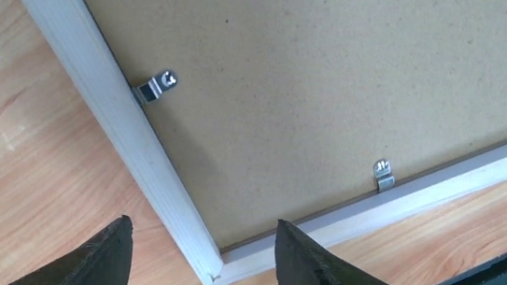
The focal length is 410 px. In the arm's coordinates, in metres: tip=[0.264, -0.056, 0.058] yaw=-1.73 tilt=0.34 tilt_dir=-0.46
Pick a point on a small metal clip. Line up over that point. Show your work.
Small metal clip: pixel (147, 92)
Spot straight below the gripper: (192, 161)
Error right in the image ≈ -0.018 m
Error up in the image ≈ 0.037 m
Image right, in the arm's axes = (cos(yaw), sin(yaw)) = (cos(-1.73), sin(-1.73)) = (-0.159, -0.987)
Image up, in the arm's axes = (-sin(yaw), cos(yaw)) = (0.987, -0.159)
Move = error right * image right + error up * image up = -0.018 * (-0.159, -0.987) + 0.037 * (0.987, -0.159) = (0.039, 0.012) m
Target = tip + move = (0.264, -0.056) + (0.039, 0.012) = (0.303, -0.044) m
Length of the move = sqrt(0.039^2 + 0.012^2) = 0.041 m
Already lined up (within 0.02 m)? 0.041 >= 0.02, so no
